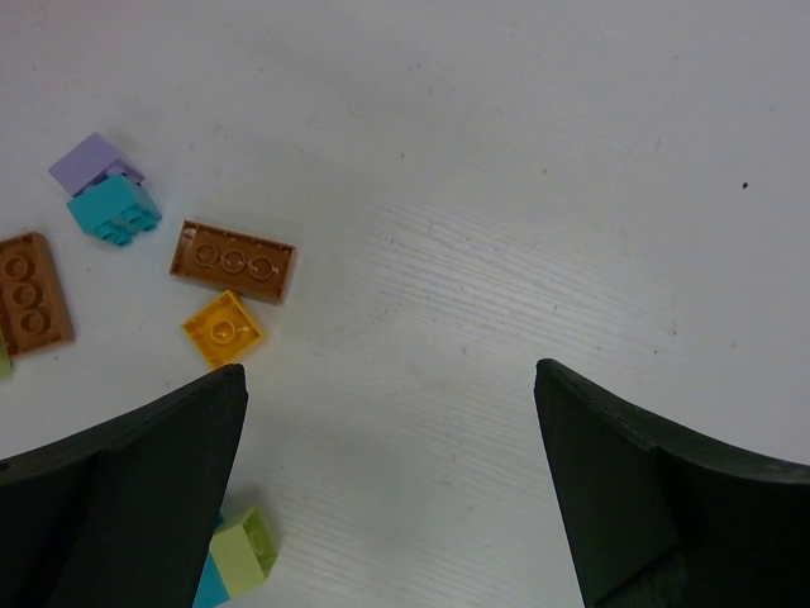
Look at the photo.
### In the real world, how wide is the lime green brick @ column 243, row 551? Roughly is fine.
It's about 3 cm across.

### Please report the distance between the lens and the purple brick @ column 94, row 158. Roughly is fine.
Looks like 26 cm.

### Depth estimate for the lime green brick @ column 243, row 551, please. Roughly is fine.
Looks like 25 cm.

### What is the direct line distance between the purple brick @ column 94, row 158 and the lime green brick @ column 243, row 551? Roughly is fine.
Looks like 22 cm.

